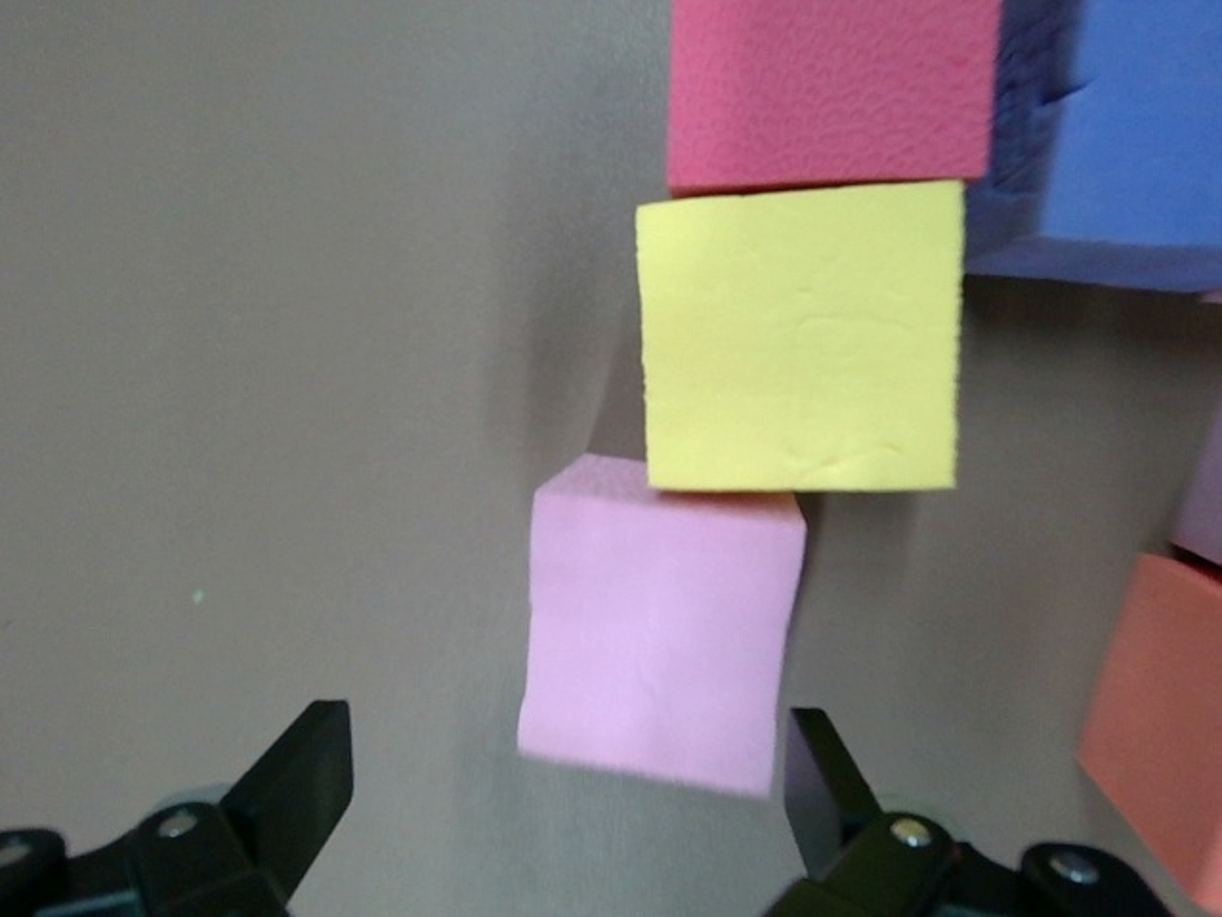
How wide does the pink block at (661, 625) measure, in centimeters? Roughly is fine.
~5 cm

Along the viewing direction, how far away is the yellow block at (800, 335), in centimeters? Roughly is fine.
~14 cm

